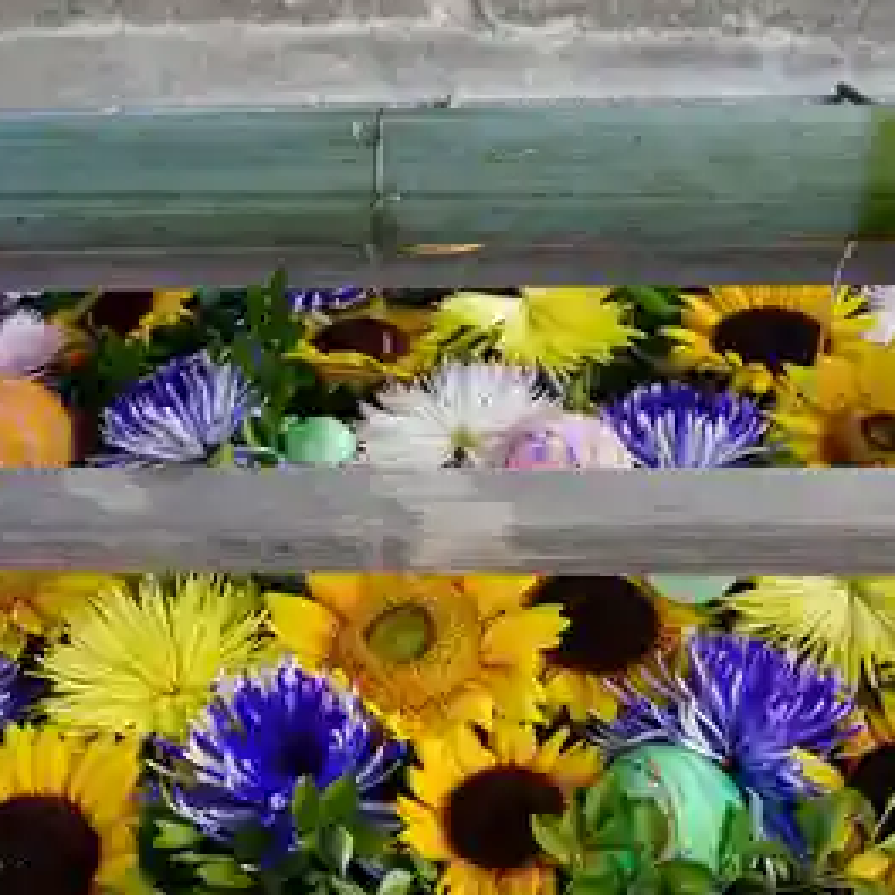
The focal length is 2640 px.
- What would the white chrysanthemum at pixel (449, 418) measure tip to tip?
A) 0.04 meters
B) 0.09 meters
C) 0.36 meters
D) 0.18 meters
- B
